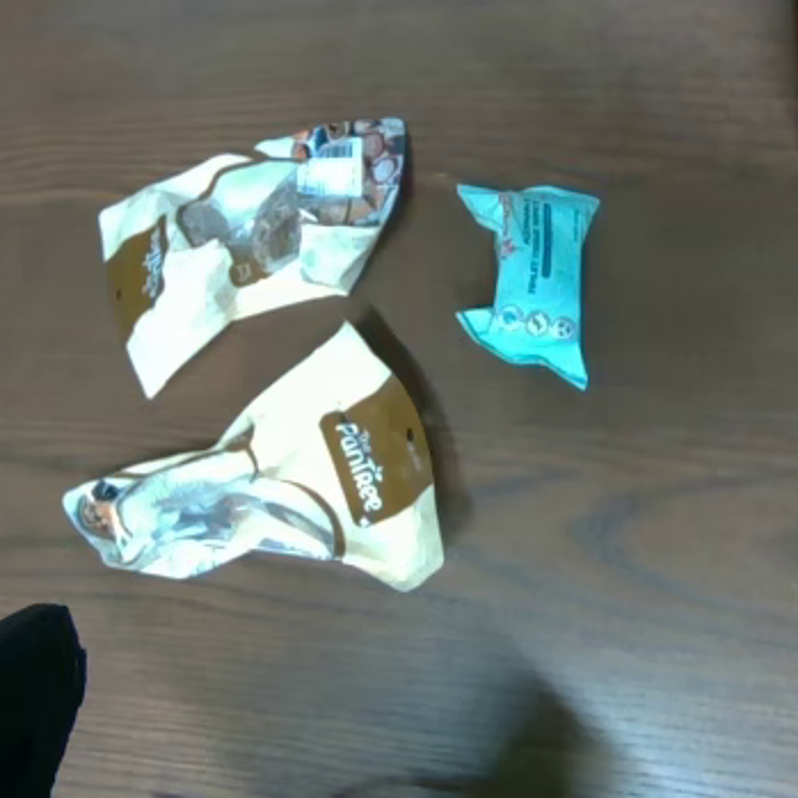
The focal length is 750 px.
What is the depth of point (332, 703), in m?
0.419
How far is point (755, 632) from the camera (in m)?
0.387
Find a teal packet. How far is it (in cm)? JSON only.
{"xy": [529, 328], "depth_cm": 40.4}
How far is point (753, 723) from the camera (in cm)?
37.7
